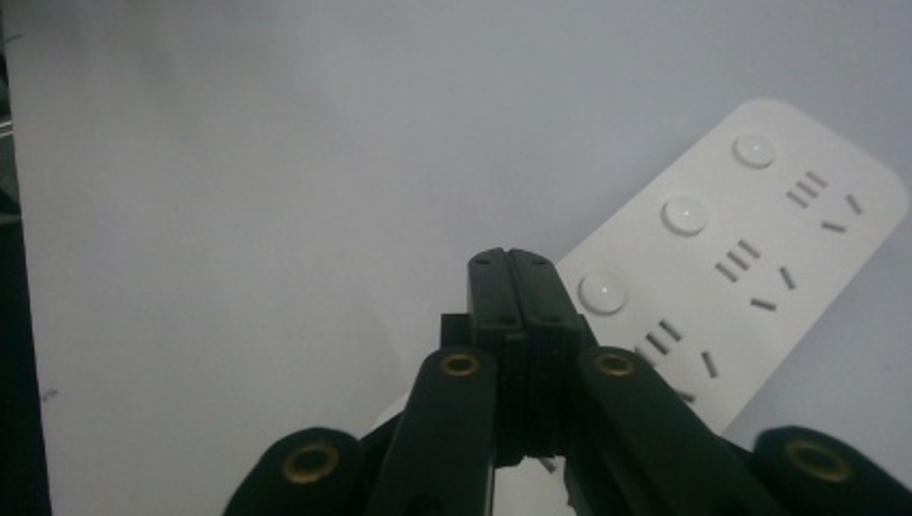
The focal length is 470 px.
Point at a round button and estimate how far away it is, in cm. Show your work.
Pixel: (685, 218)
Edge pixels: (663, 217), (706, 217)
Apparent size = 706 - 663 = 43 px
Real size ≈ 1.4 cm
Distance = focal length · real size / apparent size = 470 · 1.4 / 43 = 15.3 cm
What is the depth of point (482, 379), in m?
0.07
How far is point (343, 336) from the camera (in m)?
0.17
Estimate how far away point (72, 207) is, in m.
0.19
